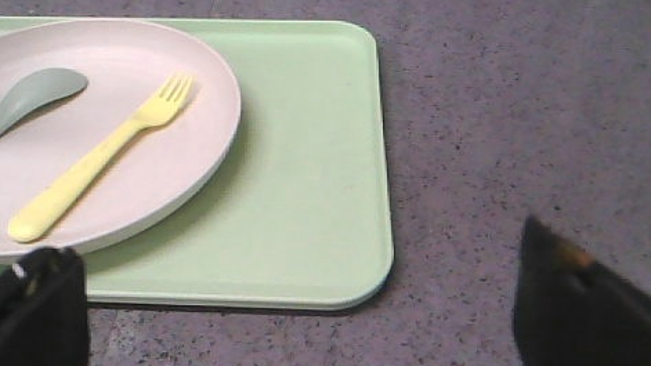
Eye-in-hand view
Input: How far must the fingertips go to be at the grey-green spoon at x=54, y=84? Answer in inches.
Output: 15.5 inches
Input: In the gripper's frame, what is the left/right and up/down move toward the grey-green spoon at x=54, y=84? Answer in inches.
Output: 6.4 inches to the left, 3.2 inches down
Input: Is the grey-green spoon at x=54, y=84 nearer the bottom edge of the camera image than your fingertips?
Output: no
